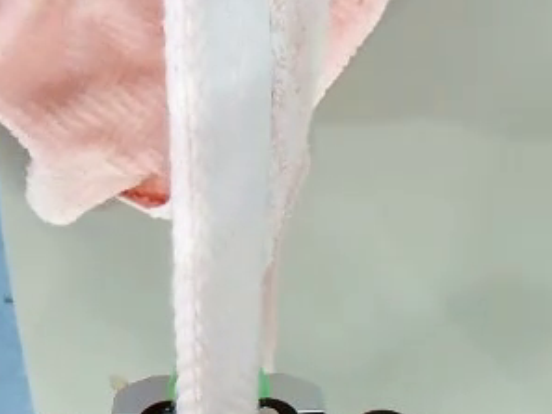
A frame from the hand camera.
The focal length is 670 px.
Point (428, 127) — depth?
about 18.4 inches
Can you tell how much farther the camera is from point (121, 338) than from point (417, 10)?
about 5.1 inches
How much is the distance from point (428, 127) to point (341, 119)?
about 2.5 inches
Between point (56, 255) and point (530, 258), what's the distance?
about 15.3 inches
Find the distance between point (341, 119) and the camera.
about 18.9 inches
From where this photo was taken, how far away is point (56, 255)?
about 22.3 inches
